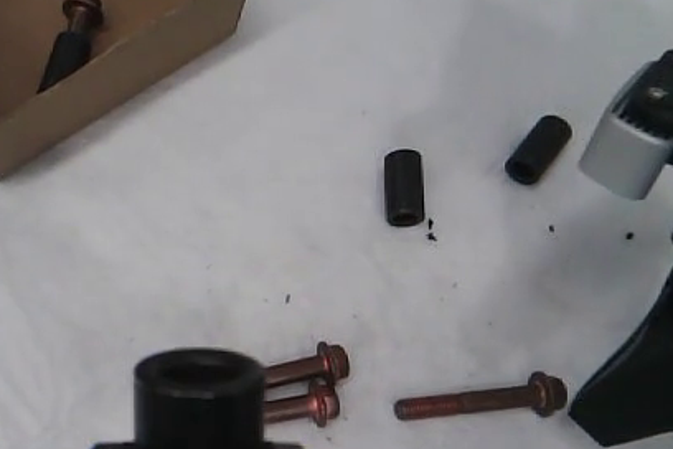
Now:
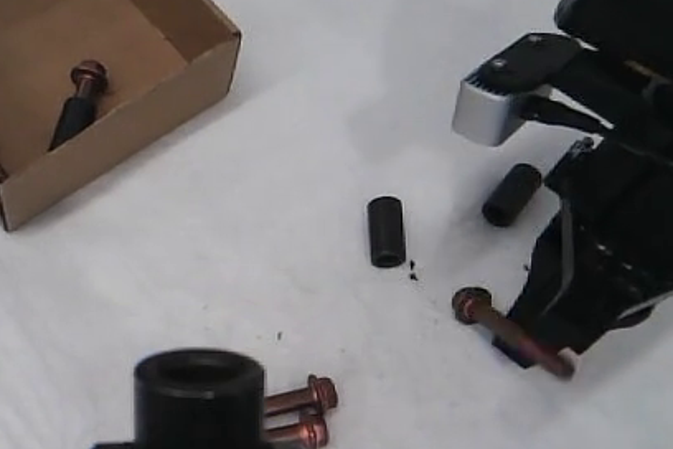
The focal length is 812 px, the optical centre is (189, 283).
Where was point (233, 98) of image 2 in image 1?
[241, 35]
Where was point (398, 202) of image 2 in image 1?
[418, 155]
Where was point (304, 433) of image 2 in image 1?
[313, 404]
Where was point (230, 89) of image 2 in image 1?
[237, 26]
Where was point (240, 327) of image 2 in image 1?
[245, 289]
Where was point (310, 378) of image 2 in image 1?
[321, 346]
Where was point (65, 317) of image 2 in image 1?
[57, 276]
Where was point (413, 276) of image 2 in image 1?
[431, 236]
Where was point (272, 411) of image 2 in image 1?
[280, 381]
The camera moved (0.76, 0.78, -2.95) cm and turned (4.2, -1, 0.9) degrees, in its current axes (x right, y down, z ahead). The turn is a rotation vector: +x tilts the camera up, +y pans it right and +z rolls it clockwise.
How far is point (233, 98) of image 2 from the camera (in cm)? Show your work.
Match in image 1: (241, 35)
Lens distortion: small
Without the rotation = (241, 35) rotated by (-4.2, 1, -0.9) degrees = (251, 98)
Disparity in x = 251 − 233 = 18 px
Pixels from centre = 251 − 189 = 62 px
Depth = (focal length × move right − pixels from centre × move ahead) / disparity = (812 × 0.76 − 62 × (-2.95)) / 18 = (617.12 − (-182.9)) / 18 = 800.02 / 18 = 44.4 cm
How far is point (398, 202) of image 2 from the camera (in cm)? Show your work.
Match in image 1: (418, 155)
Lens distortion: small
Without the rotation = (418, 155) rotated by (-4.2, 1, -0.9) degrees = (430, 211)
Disparity in x = 430 − 398 = 32 px
Pixels from centre = 430 − 189 = 241 px
Depth = (focal length × move right − pixels from centre × move ahead) / disparity = (812 × 0.76 − 241 × (-2.95)) / 32 = (617.12 − (-710.95)) / 32 = 1328.07 / 32 = 41.5 cm
